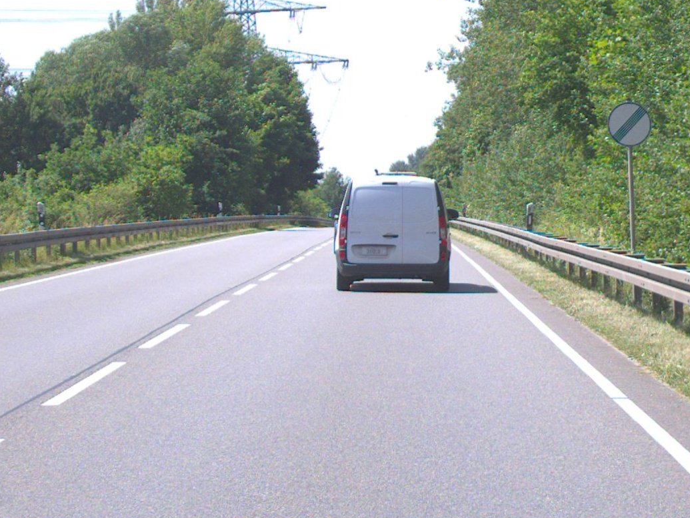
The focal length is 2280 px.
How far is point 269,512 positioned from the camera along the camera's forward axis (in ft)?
35.3

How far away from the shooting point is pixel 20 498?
1115cm

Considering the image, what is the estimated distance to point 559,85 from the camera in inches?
2854

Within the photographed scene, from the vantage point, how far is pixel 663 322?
82.2ft

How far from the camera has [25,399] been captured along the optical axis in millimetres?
16328

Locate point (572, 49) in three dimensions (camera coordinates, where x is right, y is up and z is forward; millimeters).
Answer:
(7287, 6649, 72869)

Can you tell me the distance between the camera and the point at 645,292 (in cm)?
2851

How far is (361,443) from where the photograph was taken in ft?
44.7

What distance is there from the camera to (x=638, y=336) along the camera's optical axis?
23.1 m

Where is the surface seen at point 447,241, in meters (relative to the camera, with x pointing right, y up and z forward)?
(1.52, 0.26, 33.73)

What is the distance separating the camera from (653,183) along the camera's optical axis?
4117 cm

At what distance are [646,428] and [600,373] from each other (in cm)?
416

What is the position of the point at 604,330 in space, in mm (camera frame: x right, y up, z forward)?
(2847, -777, 25048)
